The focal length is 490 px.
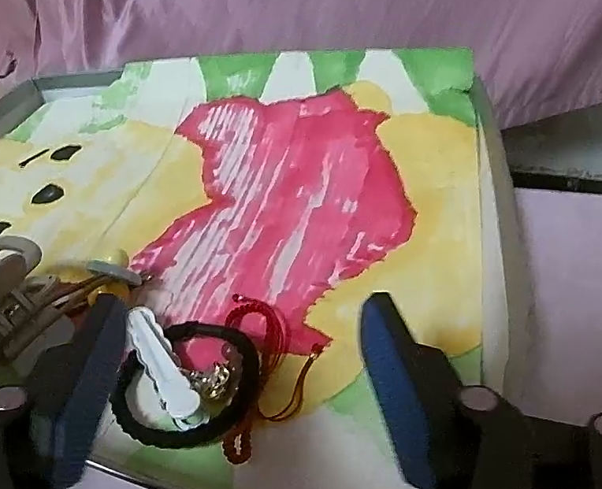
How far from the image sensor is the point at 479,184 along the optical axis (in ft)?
0.744

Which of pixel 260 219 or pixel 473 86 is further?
pixel 473 86

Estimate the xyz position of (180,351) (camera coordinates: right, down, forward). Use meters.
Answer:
(-0.046, 0.042, 0.180)

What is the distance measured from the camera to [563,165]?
105.1cm

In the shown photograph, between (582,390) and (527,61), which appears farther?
(527,61)

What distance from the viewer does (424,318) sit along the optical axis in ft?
0.593

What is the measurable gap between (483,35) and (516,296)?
0.828 meters

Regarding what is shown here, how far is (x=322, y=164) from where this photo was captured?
257mm

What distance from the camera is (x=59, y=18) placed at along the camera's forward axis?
895 mm

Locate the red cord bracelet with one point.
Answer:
(270, 361)

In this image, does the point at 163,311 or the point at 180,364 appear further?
the point at 163,311

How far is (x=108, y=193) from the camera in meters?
0.263

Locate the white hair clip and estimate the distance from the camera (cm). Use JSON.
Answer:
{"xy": [164, 369], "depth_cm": 16.3}

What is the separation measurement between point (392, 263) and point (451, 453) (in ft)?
0.439

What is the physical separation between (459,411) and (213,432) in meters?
0.092

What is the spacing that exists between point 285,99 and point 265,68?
27 millimetres

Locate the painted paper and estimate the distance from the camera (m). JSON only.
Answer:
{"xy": [314, 201], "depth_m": 0.241}

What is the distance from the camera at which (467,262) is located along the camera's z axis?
0.644 ft

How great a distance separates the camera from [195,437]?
14.6 centimetres

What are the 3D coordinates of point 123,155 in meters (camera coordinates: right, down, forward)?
(-0.112, -0.055, 0.288)
